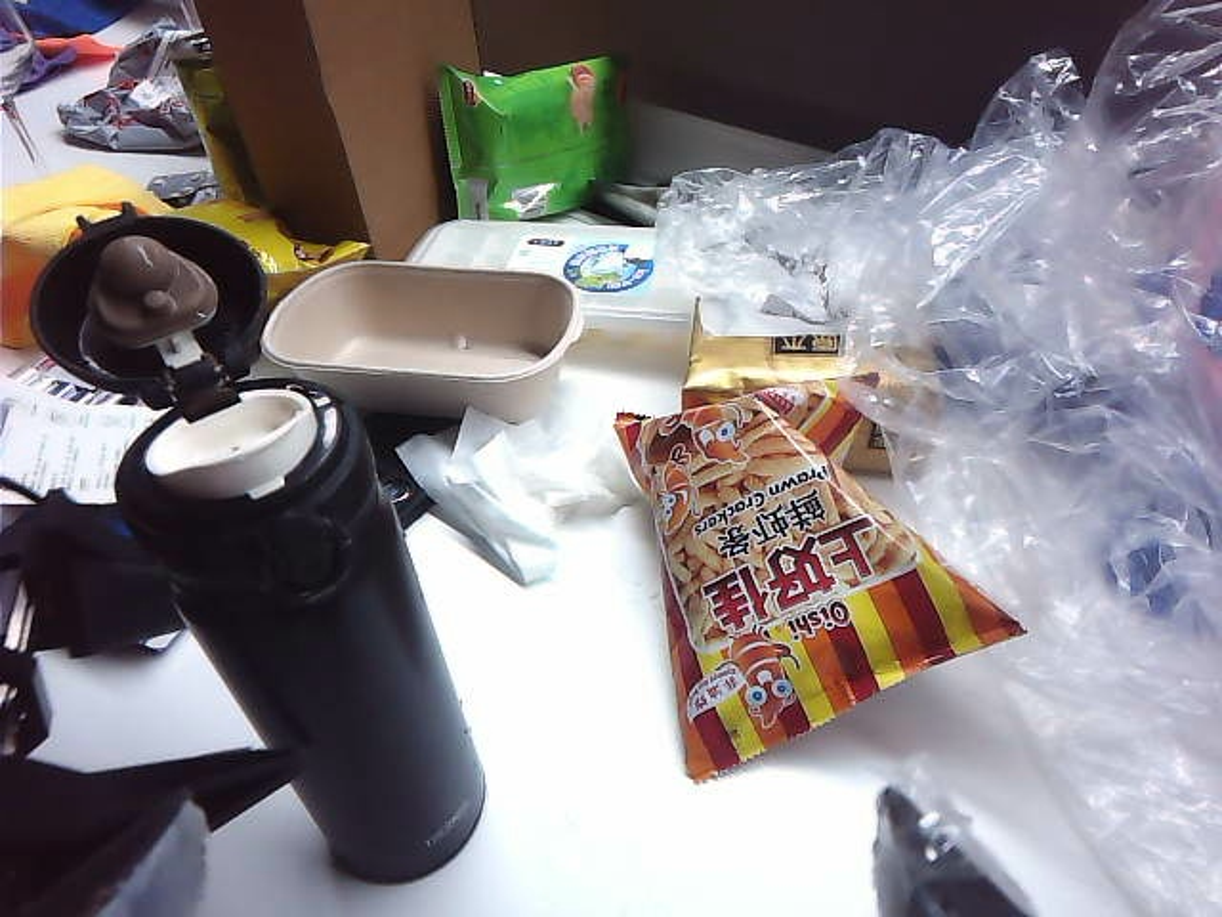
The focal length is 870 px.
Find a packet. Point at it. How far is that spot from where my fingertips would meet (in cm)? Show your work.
Where the fingertips would meet: at (540, 794), depth ≈ 9.6 cm
Packet: at (808, 602), depth ≈ 36.4 cm
Forward = object depth − fingertip depth = 36.4 − 9.6 = 26.8 cm
Right of the fingertips ≈ 8.7 cm
Down from the fingertips ≈ 2.4 cm
Straight-line distance = √(forward² + right² + down²) = √(26.8² + 8.7² + 2.4²) = 28.3 cm
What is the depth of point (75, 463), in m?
0.46
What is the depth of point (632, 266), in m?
0.60
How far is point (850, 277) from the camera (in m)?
0.47
